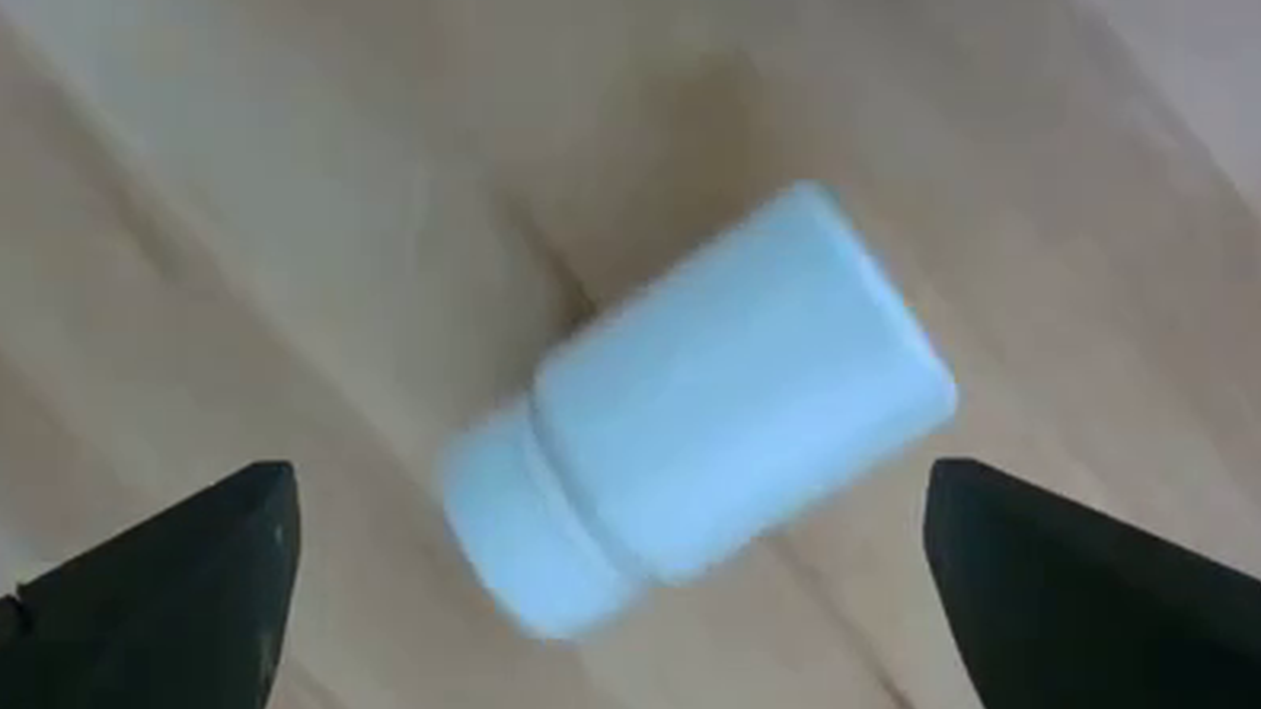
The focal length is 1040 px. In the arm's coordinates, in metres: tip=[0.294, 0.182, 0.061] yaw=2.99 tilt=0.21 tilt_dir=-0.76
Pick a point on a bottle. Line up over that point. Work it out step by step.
Bottle: pixel (755, 378)
Going straight down, the gripper lands at: (657, 420)
Offset right in the picture ≈ 0.012 m
Offset up in the picture ≈ 0.006 m
Picture right, in the arm's axes = (cos(yaw), sin(yaw)) = (cos(2.99), sin(2.99)) = (-0.989, 0.151)
Picture up, in the arm's axes = (-sin(yaw), cos(yaw)) = (-0.151, -0.989)
Move = offset right × picture right + offset up × picture up = 0.012 × (-0.989, 0.151) + 0.006 × (-0.151, -0.989) = (-0.013, -0.004) m
Target = tip + move = (0.294, 0.182) + (-0.013, -0.004) = (0.281, 0.178) m
Distance to move = √((-0.013)² + (-0.004)²) = 0.014 m
Lined up before moving (within 0.02 m)? 0.014 < 0.02, so yes
